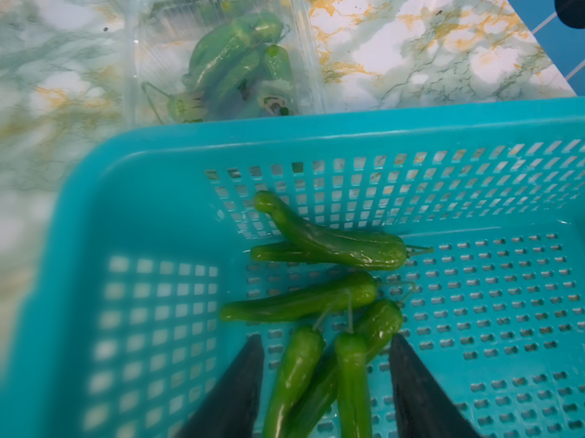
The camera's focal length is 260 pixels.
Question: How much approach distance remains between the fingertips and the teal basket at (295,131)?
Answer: 5.2 cm.

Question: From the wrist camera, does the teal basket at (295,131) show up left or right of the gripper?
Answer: Left.

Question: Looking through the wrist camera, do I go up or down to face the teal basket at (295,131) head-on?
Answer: Up.

